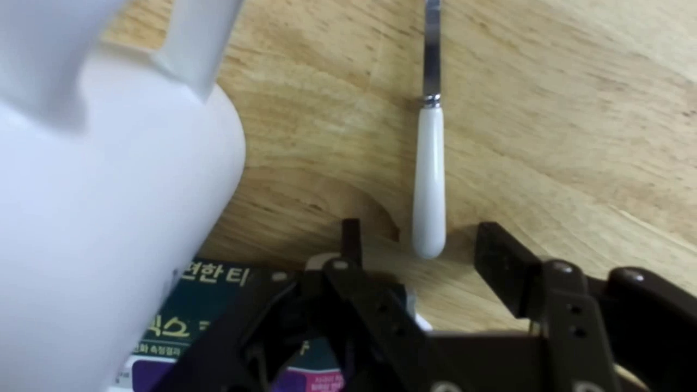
object length the white handle @ (429, 183)	61 mm
the white handle @ (429, 183) grasp width	11 mm
